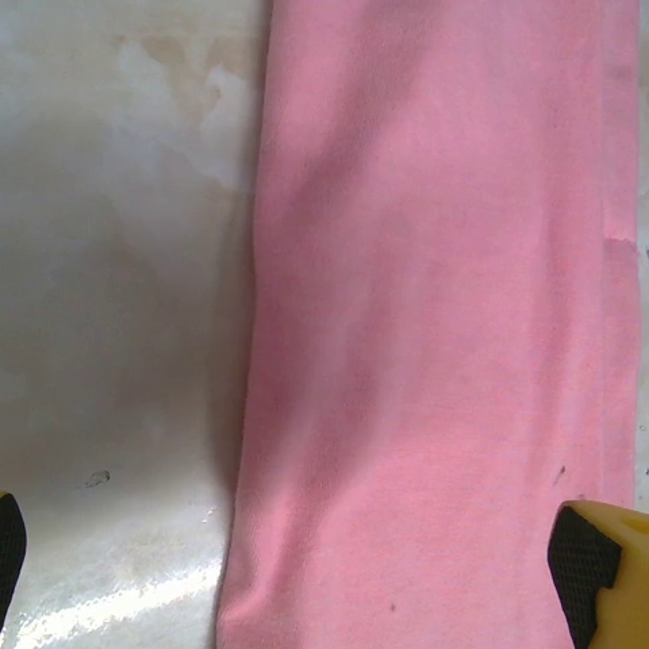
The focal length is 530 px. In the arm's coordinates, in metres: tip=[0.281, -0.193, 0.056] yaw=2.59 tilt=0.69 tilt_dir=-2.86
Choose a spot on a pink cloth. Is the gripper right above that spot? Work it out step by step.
Pink cloth: at (442, 381)
Spot straight below the gripper: (201, 472)
Gap right in the picture: about 0.077 m
Gap up in the picture: about 0.020 m
Picture right, in the arm's axes = (cos(yaw), sin(yaw)) = (cos(2.59), sin(2.59)) = (-0.852, 0.524)
Picture up, in the arm's axes = (-sin(yaw), cos(yaw)) = (-0.524, -0.852)
Move = gap right * picture right + gap up * picture up = 0.077 * (-0.852, 0.524) + 0.020 * (-0.524, -0.852) = (-0.076, 0.023) m
Target = tip + move = (0.281, -0.193) + (-0.076, 0.023) = (0.205, -0.170) m
Distance to move = sqrt((-0.076)^2 + 0.023^2) = 0.079 m
Lined up (within 0.02 m)? 0.079 >= 0.02, so no
